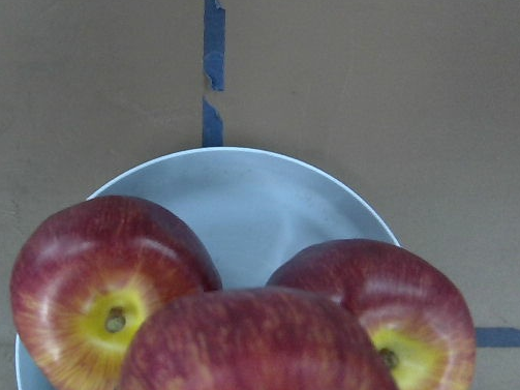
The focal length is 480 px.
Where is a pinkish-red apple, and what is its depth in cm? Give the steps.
Position in the image: (111, 258)
Endpoints: (30, 354), (173, 213)
Span in pixels = √((173 - 30)² + (354 - 213)²) = 201 px
Real span ≈ 6.8 cm
Distance = focal length · real span / span in pixels = 480 · 6.8 / 201 = 16.2 cm
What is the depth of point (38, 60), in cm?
22.3
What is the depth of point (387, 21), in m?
0.229
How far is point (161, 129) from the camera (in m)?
0.227
